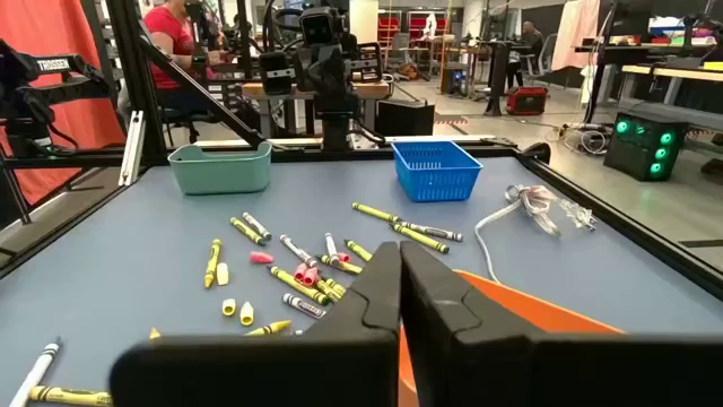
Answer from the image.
the blue basket seen at [437, 170] side relative to gripper (left/right) ... Right
the long yellow crayon seen at [209, 276] target offset from fingertips ... Left by 16.6 cm, then down by 14.5 cm, then forward by 22.9 cm
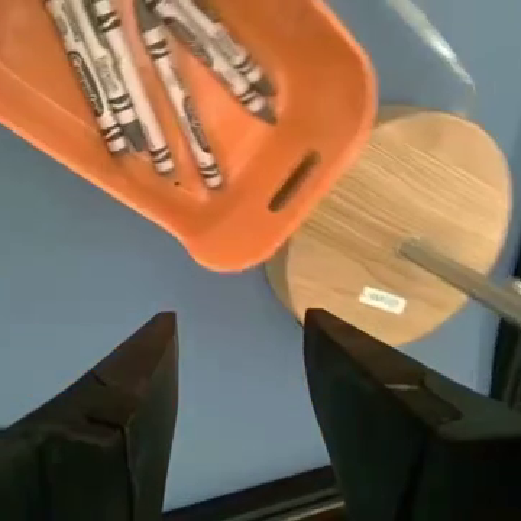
the crayon seen at [77, 55] side relative to gripper (left/right) ... Left
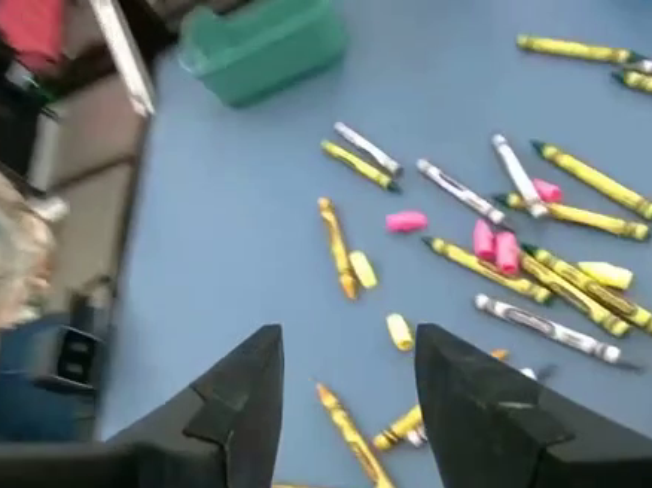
the long yellow crayon seen at [573, 165] side relative to gripper (left/right) ... Right
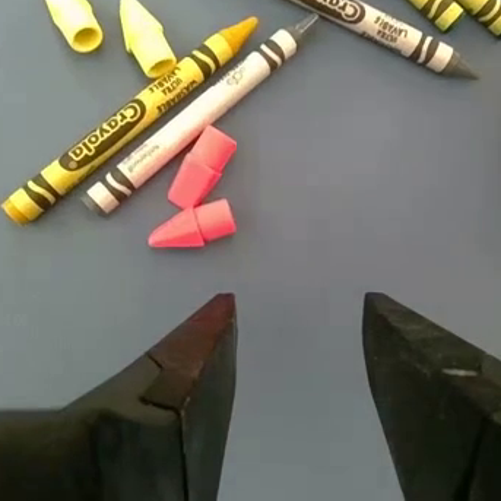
the yellow paper-wrapped crayon seen at [440, 6] side relative to gripper (left/right) ... Right
